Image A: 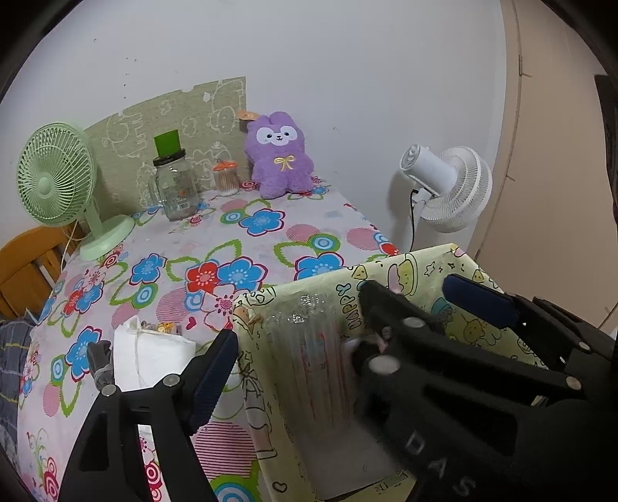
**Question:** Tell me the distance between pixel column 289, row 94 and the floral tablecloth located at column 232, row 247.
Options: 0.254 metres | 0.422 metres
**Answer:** 0.422 metres

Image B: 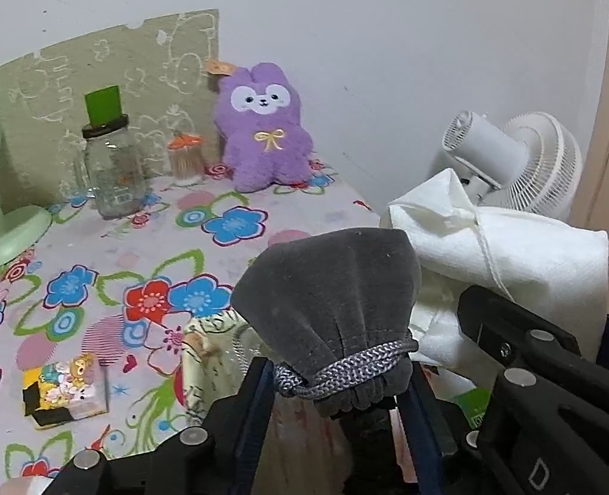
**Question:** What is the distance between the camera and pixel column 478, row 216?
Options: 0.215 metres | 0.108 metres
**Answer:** 0.108 metres

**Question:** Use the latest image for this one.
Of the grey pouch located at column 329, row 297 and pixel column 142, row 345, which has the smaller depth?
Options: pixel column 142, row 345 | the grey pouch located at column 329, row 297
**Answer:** the grey pouch located at column 329, row 297

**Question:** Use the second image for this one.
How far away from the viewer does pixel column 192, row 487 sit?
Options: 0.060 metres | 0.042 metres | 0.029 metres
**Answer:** 0.060 metres

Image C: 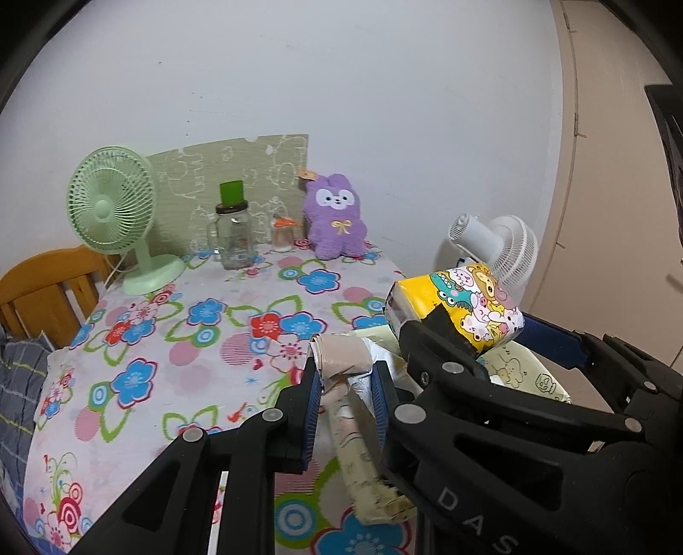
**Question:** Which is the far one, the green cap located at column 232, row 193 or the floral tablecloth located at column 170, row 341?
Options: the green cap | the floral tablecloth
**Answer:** the green cap

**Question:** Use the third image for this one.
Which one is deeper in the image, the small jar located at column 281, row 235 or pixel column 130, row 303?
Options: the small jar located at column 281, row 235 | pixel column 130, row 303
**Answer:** the small jar located at column 281, row 235

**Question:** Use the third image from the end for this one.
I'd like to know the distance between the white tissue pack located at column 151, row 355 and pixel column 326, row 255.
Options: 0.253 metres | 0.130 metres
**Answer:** 0.253 metres

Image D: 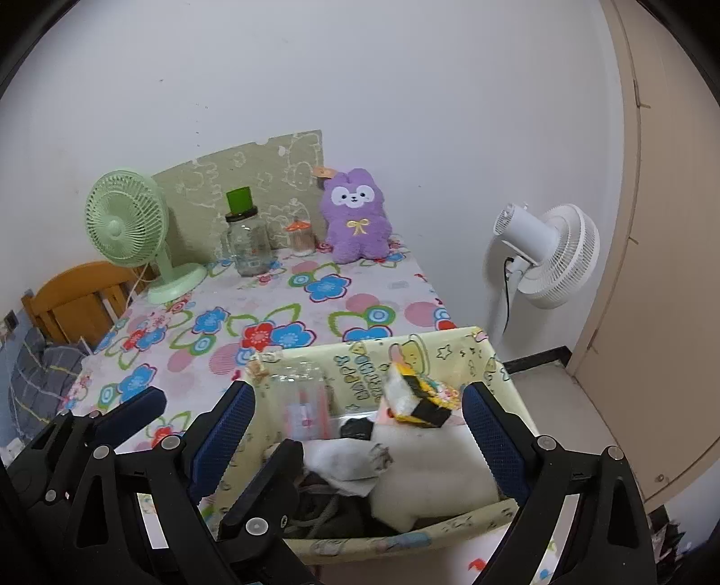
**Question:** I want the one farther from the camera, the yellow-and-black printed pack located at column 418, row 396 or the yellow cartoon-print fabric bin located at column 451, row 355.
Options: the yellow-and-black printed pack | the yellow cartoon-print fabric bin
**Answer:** the yellow cartoon-print fabric bin

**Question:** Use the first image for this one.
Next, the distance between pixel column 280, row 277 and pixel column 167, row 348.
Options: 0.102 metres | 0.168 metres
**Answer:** 0.168 metres

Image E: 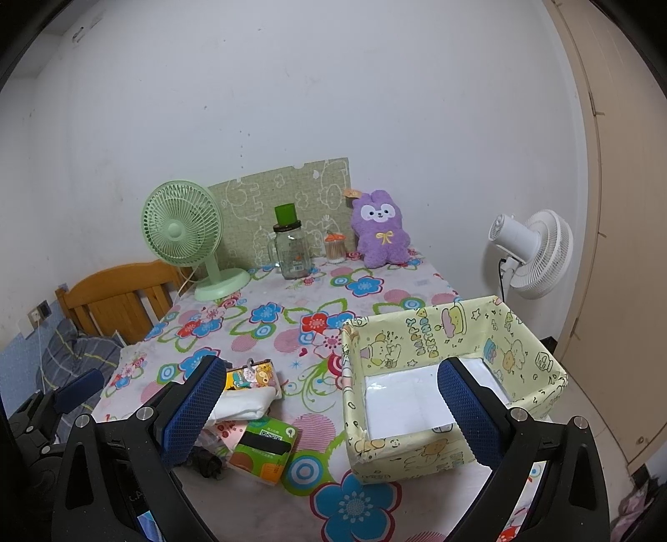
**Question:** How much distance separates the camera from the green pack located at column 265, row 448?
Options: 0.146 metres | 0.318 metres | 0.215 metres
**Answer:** 0.215 metres

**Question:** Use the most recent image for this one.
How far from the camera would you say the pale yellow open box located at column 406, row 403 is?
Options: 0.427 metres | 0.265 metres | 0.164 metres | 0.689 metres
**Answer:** 0.265 metres

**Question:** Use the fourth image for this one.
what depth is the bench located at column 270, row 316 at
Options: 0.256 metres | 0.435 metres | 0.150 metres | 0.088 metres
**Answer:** 0.435 metres

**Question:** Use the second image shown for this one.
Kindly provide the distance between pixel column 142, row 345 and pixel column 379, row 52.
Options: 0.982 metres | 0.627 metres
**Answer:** 0.627 metres

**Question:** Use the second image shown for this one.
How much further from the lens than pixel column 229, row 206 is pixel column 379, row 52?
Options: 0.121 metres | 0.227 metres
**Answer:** 0.121 metres

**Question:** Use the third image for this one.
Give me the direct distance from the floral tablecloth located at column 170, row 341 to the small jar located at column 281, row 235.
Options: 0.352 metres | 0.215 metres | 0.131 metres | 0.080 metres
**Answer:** 0.352 metres

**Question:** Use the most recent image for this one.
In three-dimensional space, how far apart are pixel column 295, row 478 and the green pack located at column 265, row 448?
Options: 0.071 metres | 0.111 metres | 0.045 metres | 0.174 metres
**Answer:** 0.045 metres

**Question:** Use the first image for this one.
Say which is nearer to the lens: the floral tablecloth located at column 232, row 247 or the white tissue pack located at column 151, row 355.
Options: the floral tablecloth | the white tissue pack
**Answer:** the white tissue pack

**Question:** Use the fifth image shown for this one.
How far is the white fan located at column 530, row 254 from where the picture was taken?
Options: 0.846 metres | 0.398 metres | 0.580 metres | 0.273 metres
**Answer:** 0.580 metres

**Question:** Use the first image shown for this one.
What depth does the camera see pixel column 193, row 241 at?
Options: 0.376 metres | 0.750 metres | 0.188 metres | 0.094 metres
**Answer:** 0.376 metres

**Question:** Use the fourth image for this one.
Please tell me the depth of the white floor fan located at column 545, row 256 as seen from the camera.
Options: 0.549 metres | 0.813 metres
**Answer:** 0.549 metres

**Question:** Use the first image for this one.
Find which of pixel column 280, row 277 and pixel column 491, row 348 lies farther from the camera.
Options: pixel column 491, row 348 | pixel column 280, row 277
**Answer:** pixel column 280, row 277

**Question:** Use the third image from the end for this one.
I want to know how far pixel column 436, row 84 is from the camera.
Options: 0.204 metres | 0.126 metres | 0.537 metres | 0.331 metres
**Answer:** 0.537 metres

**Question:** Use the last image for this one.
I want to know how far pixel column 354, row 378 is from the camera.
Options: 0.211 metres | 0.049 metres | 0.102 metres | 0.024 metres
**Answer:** 0.211 metres

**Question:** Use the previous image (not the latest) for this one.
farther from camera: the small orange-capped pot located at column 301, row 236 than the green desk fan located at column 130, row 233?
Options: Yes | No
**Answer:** Yes

